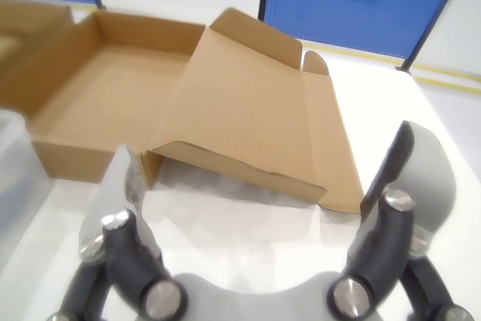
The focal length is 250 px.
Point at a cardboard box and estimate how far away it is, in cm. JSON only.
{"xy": [222, 97], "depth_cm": 34.9}
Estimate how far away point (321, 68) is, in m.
0.530
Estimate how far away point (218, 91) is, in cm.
35.4
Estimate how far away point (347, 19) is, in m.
2.227
